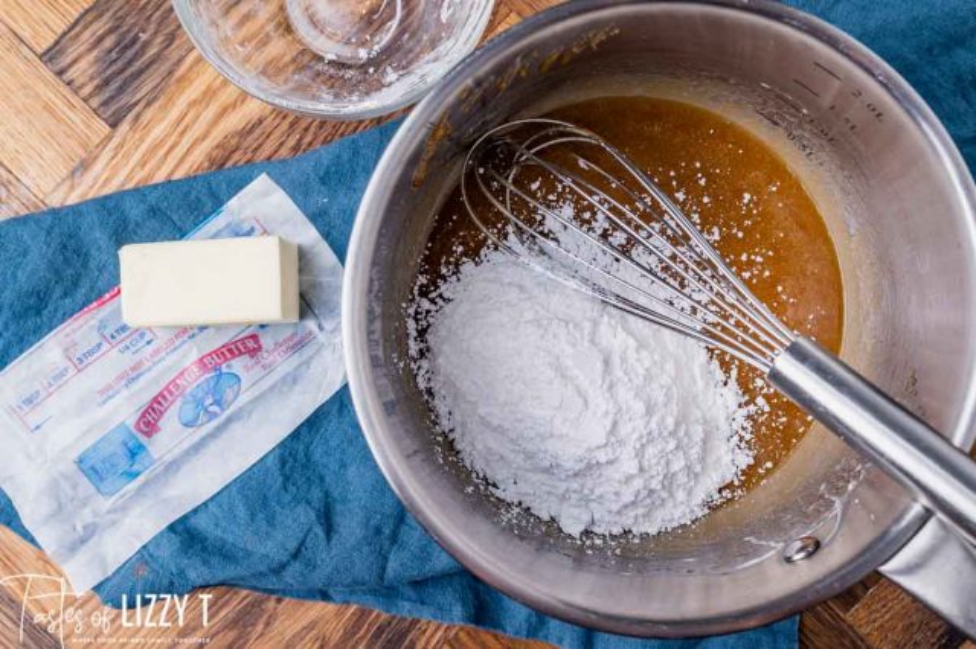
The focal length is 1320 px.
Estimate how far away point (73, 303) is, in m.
0.599
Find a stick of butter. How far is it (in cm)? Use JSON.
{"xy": [209, 282], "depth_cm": 57.4}
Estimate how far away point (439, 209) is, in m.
0.573
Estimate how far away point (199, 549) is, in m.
0.592
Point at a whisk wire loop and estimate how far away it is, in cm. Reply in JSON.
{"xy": [613, 238], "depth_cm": 57.0}
